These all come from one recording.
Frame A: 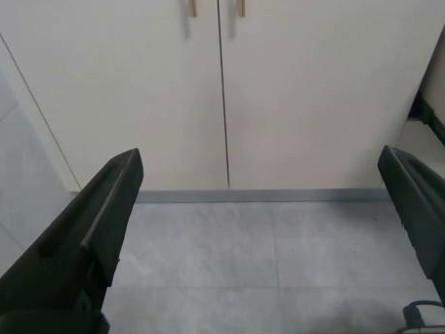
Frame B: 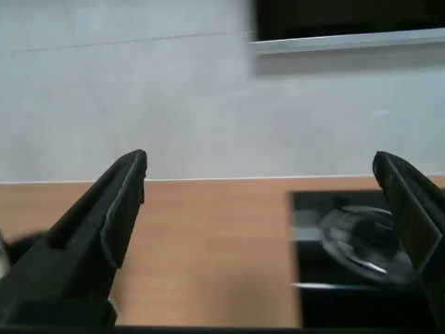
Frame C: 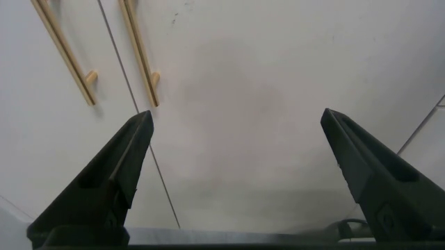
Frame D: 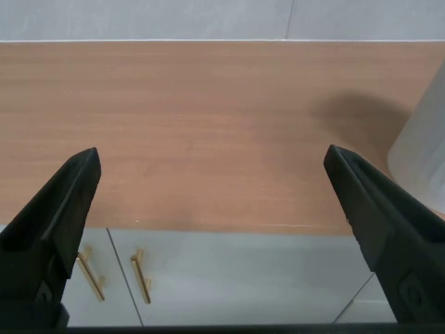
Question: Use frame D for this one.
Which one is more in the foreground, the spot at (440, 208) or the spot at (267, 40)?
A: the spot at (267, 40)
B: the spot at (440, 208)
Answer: B

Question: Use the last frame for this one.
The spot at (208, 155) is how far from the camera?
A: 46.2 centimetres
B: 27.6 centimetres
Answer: A

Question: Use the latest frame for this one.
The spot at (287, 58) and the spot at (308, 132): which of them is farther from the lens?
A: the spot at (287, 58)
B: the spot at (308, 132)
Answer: A

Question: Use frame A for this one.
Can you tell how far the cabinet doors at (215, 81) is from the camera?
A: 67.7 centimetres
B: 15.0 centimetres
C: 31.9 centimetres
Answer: A

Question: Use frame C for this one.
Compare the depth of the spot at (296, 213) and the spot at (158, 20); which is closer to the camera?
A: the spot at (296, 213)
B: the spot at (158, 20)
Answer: B

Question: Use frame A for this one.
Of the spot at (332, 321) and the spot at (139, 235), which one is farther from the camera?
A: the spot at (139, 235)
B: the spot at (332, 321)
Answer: A

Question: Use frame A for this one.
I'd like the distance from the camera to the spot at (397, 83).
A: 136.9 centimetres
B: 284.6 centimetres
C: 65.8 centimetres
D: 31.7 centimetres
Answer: C

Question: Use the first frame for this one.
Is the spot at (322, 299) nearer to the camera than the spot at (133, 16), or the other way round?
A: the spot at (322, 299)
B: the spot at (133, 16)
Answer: B

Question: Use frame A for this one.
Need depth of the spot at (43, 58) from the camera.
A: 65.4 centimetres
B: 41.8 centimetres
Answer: A

